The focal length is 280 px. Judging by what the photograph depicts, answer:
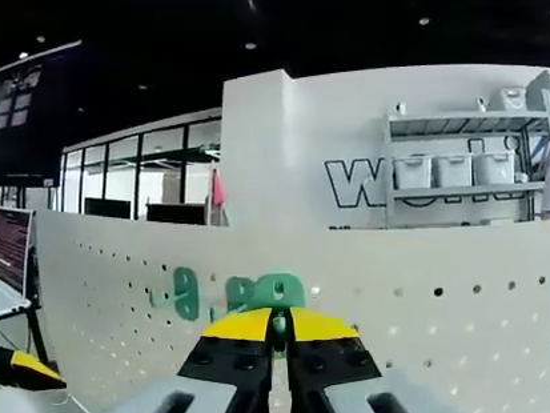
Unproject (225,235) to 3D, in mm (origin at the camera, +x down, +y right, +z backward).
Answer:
(21, -35, -199)

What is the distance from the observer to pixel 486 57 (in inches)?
78.86

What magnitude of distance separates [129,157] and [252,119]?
2.818 m

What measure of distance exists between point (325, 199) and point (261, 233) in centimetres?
256.5

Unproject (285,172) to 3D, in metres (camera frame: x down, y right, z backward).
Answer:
(-0.322, 0.102, -2.670)

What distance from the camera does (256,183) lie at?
273.2cm

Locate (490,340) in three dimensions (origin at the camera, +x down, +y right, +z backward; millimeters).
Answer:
(92, 139, -128)

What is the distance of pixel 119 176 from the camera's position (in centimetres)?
452.5

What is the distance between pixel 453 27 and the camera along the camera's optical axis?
5.831 feet

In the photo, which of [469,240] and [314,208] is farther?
[314,208]

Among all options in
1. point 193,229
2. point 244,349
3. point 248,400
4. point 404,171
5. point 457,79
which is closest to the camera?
point 248,400

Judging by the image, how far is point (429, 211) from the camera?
220.9 centimetres

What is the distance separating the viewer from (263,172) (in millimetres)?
2711

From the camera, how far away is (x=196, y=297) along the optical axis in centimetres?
20.9

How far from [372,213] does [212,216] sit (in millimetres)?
1558

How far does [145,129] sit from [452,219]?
14.718ft

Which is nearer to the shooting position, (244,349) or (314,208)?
(244,349)

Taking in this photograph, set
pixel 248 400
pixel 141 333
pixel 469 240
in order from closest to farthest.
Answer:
1. pixel 248 400
2. pixel 469 240
3. pixel 141 333

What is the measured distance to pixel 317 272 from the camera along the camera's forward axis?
174 millimetres

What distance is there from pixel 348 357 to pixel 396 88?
2.890 meters

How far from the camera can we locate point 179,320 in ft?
0.714

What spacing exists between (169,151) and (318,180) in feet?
8.291
